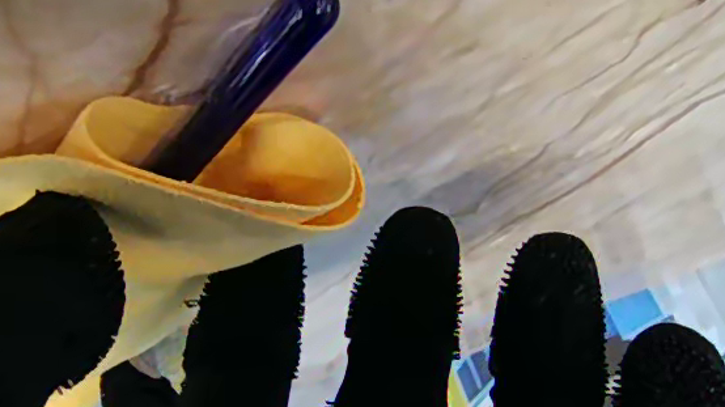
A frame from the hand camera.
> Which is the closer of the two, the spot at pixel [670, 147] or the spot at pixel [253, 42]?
spot at pixel [253, 42]
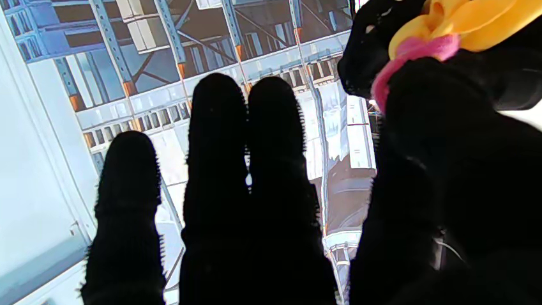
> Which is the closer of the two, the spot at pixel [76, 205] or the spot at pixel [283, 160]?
spot at pixel [283, 160]
